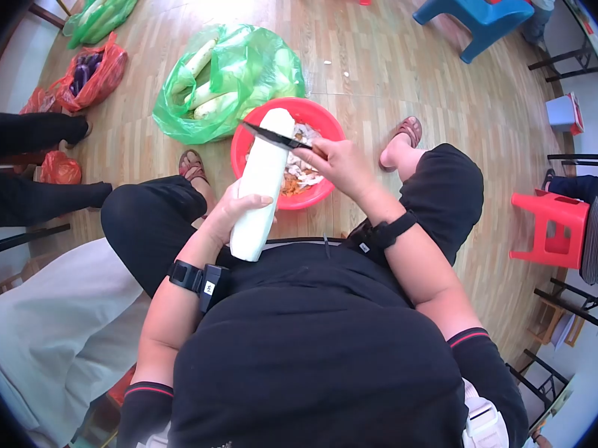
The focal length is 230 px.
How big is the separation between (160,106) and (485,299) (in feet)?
5.29

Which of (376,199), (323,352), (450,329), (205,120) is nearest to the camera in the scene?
(323,352)

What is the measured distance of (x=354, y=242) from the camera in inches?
14.95

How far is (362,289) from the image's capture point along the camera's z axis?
26.4cm

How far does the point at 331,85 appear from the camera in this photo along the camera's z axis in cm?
68.0

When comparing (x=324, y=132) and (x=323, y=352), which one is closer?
(x=323, y=352)

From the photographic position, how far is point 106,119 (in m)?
0.62

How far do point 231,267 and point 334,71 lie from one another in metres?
0.73

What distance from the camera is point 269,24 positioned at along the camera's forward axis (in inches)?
24.63

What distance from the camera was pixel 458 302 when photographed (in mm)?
245

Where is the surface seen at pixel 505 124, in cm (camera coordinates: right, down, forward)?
(105.7, -50.8, 73.3)

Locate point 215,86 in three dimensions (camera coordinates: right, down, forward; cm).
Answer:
(-23.8, -38.3, 53.1)

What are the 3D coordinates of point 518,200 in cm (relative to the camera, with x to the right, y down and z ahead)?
(117.5, -11.9, 80.4)

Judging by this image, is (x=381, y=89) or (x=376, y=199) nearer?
(x=376, y=199)

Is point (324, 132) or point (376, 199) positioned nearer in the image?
point (376, 199)

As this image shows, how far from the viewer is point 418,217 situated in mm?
326

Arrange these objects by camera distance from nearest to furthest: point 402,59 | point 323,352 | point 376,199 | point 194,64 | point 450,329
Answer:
point 323,352 → point 450,329 → point 376,199 → point 194,64 → point 402,59

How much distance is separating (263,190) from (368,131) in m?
0.55

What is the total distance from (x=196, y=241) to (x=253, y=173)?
13.3cm

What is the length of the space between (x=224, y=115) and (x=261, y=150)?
235 mm

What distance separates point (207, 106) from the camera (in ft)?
1.97

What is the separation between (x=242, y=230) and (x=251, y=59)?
52.4cm

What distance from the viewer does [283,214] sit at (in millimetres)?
740
